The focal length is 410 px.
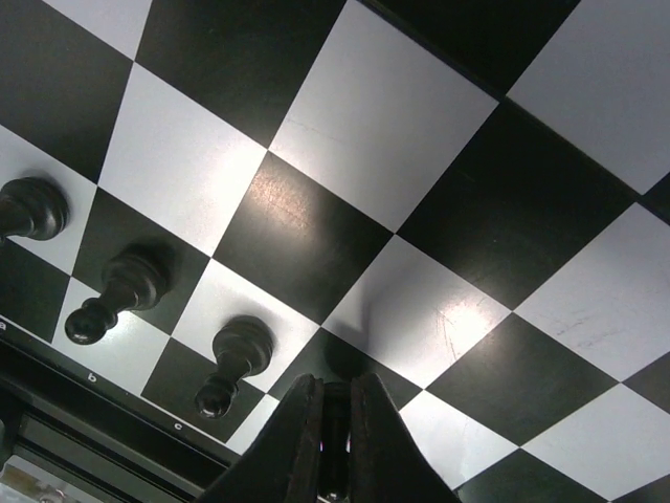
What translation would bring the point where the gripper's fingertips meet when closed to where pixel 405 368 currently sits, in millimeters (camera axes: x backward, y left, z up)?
(-8, -17, 4)

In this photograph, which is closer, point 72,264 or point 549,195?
point 549,195

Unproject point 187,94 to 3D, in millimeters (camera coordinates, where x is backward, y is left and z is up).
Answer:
(-82, 30, 31)

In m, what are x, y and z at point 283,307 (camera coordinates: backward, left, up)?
(-0.102, 0.013, -0.014)

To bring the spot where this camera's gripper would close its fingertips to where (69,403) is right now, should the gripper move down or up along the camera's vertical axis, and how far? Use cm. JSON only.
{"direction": "down", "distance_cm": 3.4}

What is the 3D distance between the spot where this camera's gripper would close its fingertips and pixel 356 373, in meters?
0.013

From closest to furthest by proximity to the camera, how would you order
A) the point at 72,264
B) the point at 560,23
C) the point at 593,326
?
the point at 560,23 < the point at 593,326 < the point at 72,264

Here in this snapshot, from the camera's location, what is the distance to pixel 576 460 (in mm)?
107

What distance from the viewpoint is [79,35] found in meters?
0.081

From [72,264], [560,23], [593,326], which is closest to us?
[560,23]

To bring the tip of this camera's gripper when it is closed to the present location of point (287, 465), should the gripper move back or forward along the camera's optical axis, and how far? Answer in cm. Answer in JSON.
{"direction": "back", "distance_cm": 4.1}

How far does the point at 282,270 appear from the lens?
97 millimetres

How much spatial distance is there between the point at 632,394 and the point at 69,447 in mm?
226

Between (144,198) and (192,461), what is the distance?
14.3 centimetres

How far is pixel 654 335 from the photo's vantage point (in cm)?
8.6

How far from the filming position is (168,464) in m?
0.184

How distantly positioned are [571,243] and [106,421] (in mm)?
196

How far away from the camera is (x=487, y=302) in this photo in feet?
0.295

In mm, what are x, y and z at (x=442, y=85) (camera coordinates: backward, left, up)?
(-72, -19, 29)

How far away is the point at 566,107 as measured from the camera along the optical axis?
2.74 inches

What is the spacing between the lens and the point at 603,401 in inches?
3.80

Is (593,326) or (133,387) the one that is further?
(133,387)

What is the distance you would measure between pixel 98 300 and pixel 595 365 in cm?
11.3

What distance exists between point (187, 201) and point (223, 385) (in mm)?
43

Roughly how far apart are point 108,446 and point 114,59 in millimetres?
173

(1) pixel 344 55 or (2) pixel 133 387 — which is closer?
(1) pixel 344 55

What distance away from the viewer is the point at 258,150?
84mm
